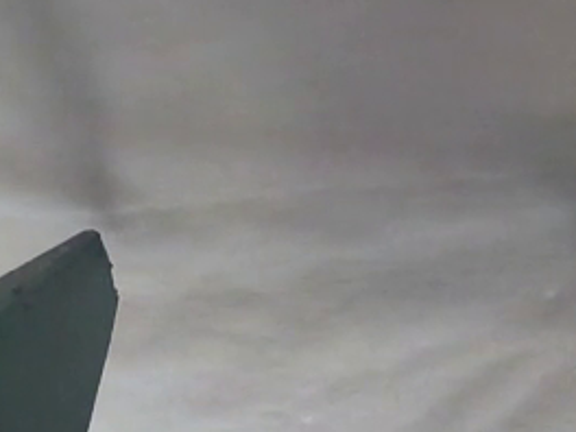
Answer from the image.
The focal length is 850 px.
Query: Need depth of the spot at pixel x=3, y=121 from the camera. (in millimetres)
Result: 160 millimeters.
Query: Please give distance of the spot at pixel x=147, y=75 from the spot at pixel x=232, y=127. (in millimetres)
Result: 17 millimeters.
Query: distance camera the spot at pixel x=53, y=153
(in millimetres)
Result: 162 millimeters.
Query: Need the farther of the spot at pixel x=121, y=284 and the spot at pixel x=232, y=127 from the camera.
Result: The spot at pixel x=121, y=284.
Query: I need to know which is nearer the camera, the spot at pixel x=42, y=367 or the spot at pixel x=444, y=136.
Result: The spot at pixel x=42, y=367.
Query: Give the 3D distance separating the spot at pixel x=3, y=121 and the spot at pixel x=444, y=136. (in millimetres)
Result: 80 millimeters.
